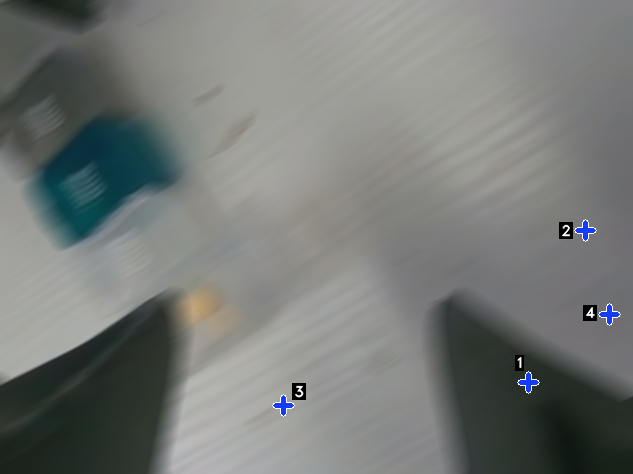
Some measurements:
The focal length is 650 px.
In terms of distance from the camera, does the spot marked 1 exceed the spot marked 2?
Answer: No
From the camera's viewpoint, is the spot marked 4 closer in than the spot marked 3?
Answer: Yes
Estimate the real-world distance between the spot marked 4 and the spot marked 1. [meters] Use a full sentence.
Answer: Between the spot marked 4 and the spot marked 1, the distance is 0.104m.
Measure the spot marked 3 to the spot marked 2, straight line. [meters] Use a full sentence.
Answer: The spot marked 3 and the spot marked 2 are 0.113m apart.
